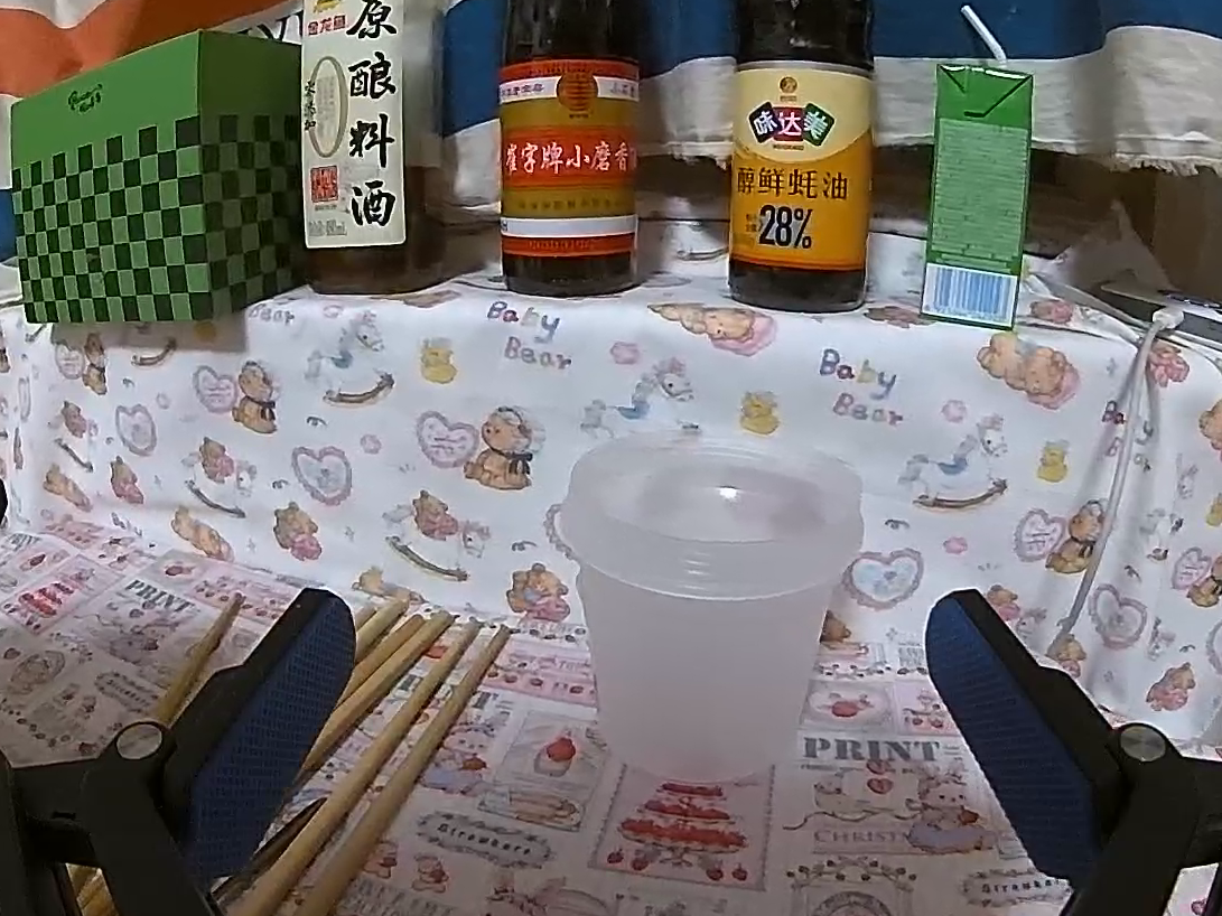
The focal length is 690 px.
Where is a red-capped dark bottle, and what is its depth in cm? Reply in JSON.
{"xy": [570, 17], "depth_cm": 25.9}
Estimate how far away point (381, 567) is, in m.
0.316
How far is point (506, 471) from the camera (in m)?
0.290
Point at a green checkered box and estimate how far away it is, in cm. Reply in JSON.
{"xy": [152, 168], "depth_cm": 24.2}
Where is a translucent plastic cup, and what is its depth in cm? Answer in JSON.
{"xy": [712, 552], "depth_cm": 18.1}
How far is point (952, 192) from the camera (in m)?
0.247
